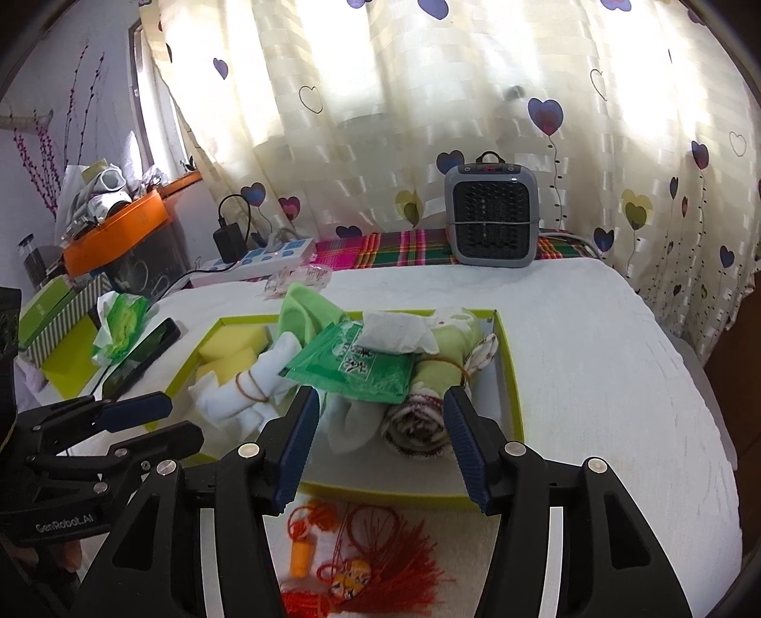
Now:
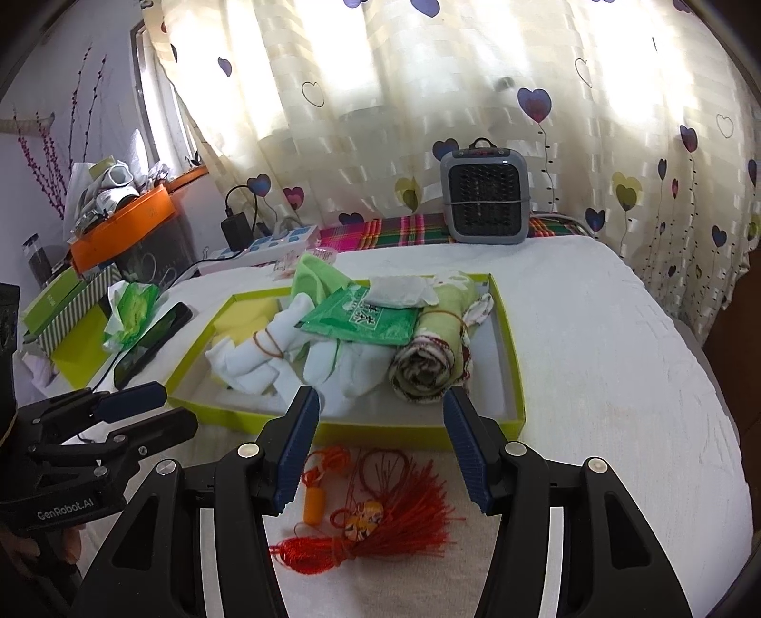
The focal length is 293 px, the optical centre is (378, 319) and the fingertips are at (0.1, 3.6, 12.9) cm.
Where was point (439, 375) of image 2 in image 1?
[436, 434]
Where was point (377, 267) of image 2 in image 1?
[373, 290]
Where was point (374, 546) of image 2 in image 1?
[361, 605]
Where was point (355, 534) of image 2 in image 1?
[341, 592]
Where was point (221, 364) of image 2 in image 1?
[203, 405]
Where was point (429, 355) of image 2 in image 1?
[425, 416]
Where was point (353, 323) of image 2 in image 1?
[343, 372]
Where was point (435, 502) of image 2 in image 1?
[425, 563]
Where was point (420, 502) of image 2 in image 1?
[409, 565]
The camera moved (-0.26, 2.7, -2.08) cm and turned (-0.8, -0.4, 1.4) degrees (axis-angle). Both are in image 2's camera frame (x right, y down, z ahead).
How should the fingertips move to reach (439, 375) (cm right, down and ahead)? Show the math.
In image 1: (436, 434)
Lens distortion: too large to triangulate
Depth ≈ 17.4 cm
Right of the camera ≈ 3.7 cm
Down from the camera ≈ 3.5 cm
From the fingertips = (right, down, depth) − fingertips = (3.7, 3.5, 17.4) − (0.1, 3.6, 12.9) = (3.6, -0.1, 4.5) cm
Is that point where the fingertips would close? no
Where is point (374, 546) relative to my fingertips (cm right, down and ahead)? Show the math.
In image 1: (361, 605)
Lens distortion: too large to triangulate
Depth ≈ 11.5 cm
Right of the camera ≈ -0.2 cm
Down from the camera ≈ 11.5 cm
From the fingertips = (right, down, depth) − fingertips = (-0.2, 11.5, 11.5) − (0.1, 3.6, 12.9) = (-0.3, 7.9, -1.4) cm
Is that point where the fingertips would close? no
